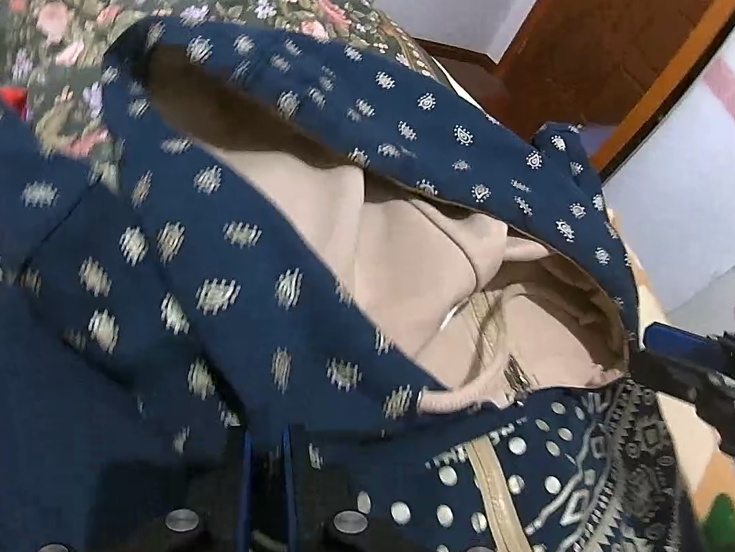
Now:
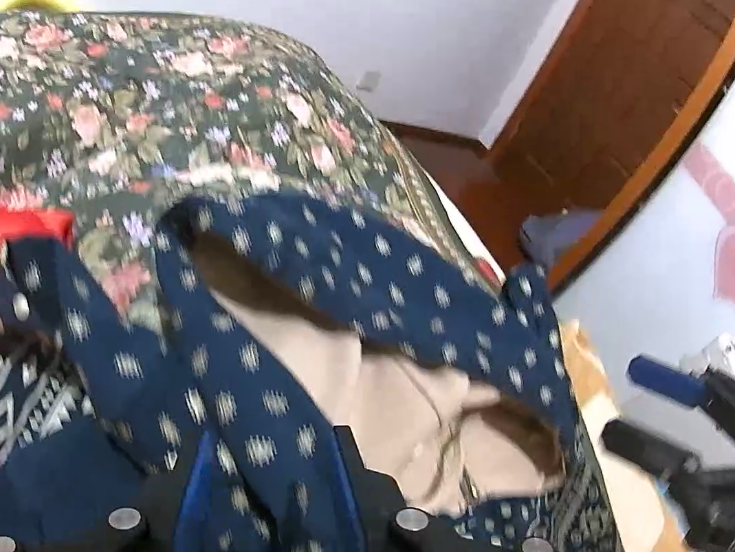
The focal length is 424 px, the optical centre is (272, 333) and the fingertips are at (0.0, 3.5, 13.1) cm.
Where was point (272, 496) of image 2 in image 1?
[242, 377]
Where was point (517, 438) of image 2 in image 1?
[567, 318]
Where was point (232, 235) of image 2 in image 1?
[189, 44]
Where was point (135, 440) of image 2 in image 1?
[45, 290]
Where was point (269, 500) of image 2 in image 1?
[238, 386]
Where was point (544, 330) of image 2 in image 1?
[587, 189]
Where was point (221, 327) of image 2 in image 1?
[172, 149]
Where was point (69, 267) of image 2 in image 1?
out of view
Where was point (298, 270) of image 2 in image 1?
[275, 85]
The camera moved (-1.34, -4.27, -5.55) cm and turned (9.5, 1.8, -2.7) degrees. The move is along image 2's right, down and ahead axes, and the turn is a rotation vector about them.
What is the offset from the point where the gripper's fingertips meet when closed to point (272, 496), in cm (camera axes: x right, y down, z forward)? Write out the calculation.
In image 1: (242, 377)
Lens distortion: too large to triangulate
Estimated depth ~ 17.7 cm
Right of the camera ~ 0.0 cm
Down from the camera ~ 7.2 cm
From the fingertips = (right, down, depth) - fingertips = (0.0, 7.2, 17.7) - (0.0, 3.5, 13.1) = (0.0, 3.7, 4.6) cm
Would closing now pinch that exact spot? no
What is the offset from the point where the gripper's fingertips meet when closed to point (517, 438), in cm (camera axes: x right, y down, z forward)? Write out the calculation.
In image 1: (567, 318)
Lens distortion: too large to triangulate
Estimated depth ~ 25.6 cm
Right of the camera ~ 17.3 cm
Down from the camera ~ 7.4 cm
From the fingertips = (right, down, depth) - fingertips = (17.3, 7.4, 25.6) - (0.0, 3.5, 13.1) = (17.3, 3.9, 12.5) cm
Would closing now pinch that exact spot? no
